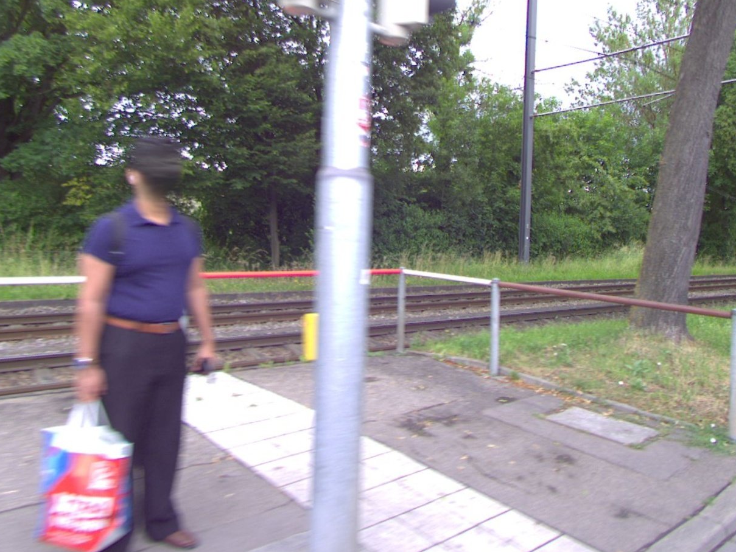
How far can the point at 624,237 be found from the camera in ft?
97.5

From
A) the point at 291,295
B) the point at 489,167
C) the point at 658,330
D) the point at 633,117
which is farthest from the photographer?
the point at 633,117

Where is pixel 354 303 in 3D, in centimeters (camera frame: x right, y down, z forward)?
(-32, 60, 1418)

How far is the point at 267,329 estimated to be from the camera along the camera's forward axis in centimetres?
958

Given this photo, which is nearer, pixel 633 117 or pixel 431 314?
pixel 431 314

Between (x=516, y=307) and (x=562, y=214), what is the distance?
57.5ft

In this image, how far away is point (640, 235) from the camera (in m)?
30.6

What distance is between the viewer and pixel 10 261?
13.6 metres

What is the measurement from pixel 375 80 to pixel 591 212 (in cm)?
2909

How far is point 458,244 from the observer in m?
23.9

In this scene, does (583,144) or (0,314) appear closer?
(0,314)

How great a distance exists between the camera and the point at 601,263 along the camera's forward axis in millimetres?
24773

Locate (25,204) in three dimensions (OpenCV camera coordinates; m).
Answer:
(-9.57, -1.91, 16.50)

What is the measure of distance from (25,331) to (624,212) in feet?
88.5

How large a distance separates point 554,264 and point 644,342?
17.1 m

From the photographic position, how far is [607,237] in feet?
95.8

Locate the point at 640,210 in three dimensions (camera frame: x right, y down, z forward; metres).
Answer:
(13.28, -3.11, 29.78)

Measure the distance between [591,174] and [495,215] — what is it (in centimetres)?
930

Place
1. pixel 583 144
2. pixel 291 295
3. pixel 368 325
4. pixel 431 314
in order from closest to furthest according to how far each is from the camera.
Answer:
1. pixel 368 325
2. pixel 431 314
3. pixel 291 295
4. pixel 583 144

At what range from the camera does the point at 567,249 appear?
27.4m

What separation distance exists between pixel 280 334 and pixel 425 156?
17.1m

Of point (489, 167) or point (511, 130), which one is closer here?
point (511, 130)

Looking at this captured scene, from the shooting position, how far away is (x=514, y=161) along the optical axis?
2530 cm
